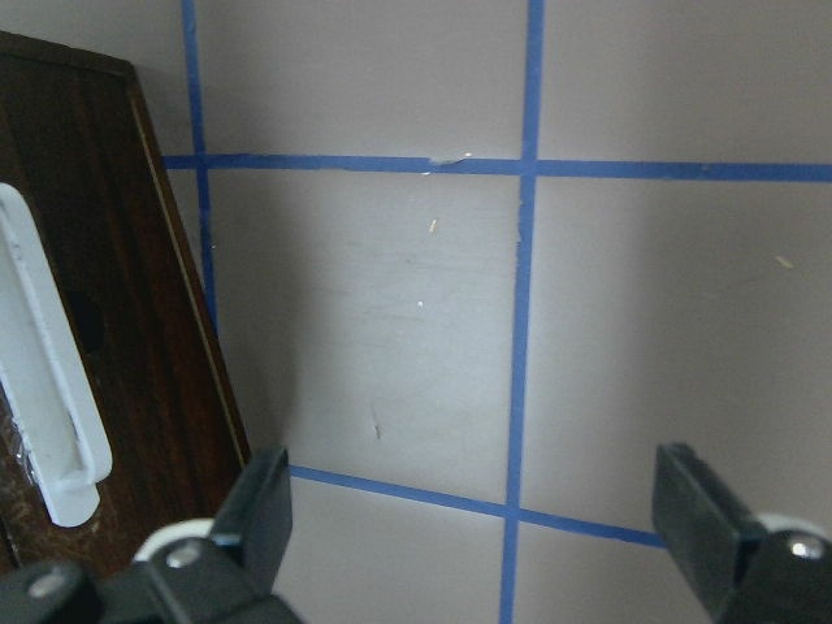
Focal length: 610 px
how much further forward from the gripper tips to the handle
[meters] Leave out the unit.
0.149
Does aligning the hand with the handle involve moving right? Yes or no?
No
